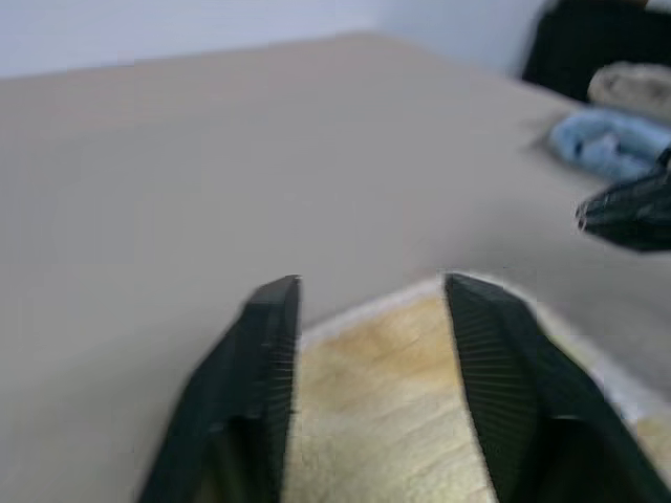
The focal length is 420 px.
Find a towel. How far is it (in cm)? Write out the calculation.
Location: (621, 147)
Edge pixels: (599, 174), (618, 112)
Apparent span = sqrt((618 - 599)^2 + (174 - 112)^2) = 65 px
Actual span ≈ 6.5 cm
Distance = focal length * actual span / apparent span = 420 * 6.5 / 65 = 42.0 cm
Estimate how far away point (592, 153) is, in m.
0.399
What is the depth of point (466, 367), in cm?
9.1
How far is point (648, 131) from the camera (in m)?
0.380
